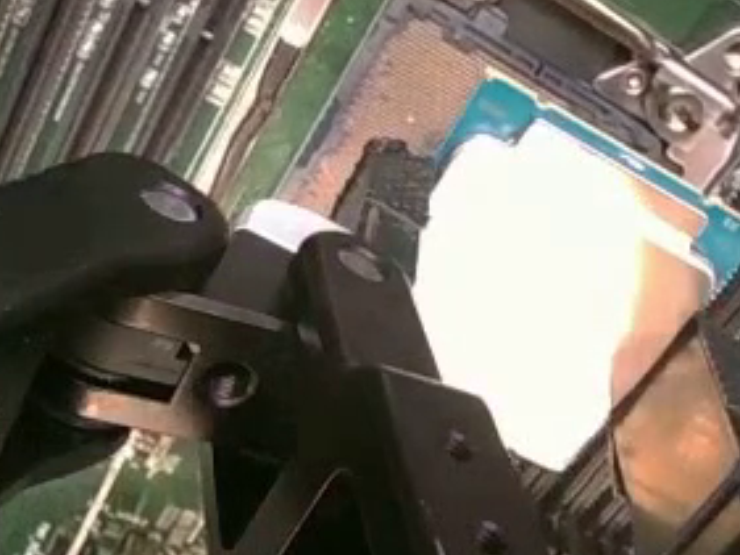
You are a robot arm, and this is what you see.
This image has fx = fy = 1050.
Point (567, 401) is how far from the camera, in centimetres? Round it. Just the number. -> 15
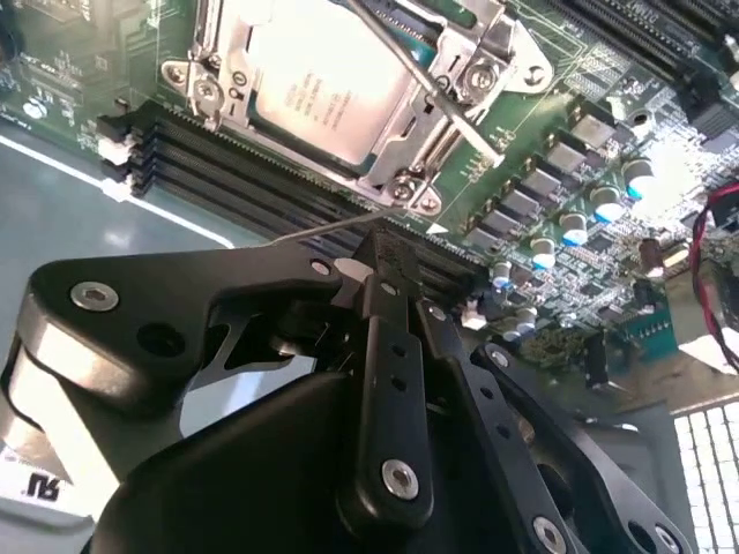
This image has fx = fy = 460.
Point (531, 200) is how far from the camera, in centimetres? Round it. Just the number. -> 14
